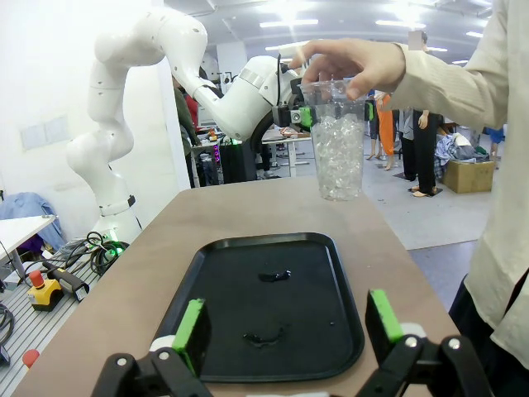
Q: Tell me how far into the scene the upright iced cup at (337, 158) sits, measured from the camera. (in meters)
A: Its depth is about 0.358 m.
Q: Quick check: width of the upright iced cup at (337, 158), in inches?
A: Just about 2.5 in.
